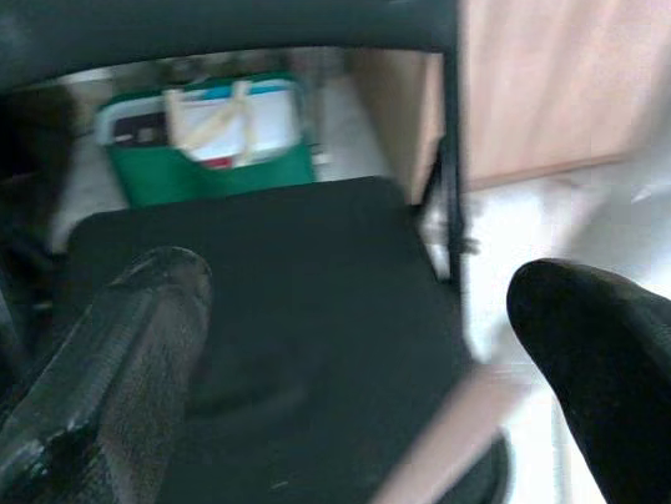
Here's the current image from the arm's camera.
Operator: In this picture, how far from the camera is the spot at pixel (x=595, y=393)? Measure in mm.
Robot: 77 mm
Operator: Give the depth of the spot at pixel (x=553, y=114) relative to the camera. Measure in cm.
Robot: 95.0 cm
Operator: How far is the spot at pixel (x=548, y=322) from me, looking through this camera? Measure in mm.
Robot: 92 mm
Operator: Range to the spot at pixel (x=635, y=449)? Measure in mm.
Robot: 68 mm
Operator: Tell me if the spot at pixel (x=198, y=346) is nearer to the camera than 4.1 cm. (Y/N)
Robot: N
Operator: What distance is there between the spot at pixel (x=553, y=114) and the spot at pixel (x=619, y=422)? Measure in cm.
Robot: 99.9 cm
